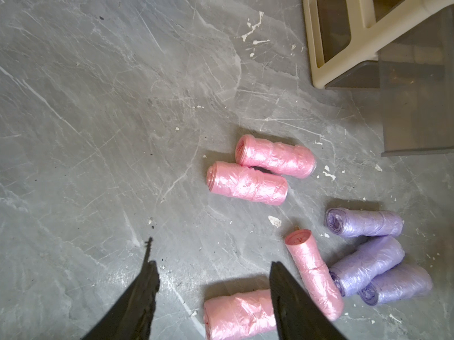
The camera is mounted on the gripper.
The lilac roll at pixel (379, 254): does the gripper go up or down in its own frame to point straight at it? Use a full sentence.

In the gripper's frame, pointing straight at the lilac roll at pixel (379, 254) requires the gripper to move down.

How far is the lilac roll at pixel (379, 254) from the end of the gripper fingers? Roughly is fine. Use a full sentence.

From the end effector fingertips to the lilac roll at pixel (379, 254) it is 29 cm.

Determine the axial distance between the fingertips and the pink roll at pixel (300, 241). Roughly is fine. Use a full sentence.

The forward distance from the fingertips along the gripper's axis to the pink roll at pixel (300, 241) is 11 cm.

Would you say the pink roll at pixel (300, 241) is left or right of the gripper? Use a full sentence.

With respect to the fingers, the pink roll at pixel (300, 241) is located on the right.

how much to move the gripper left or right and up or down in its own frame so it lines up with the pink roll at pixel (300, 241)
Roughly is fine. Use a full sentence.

Aligning the claw with the pink roll at pixel (300, 241) in gripper coordinates takes 11 cm to the right and 10 cm down.

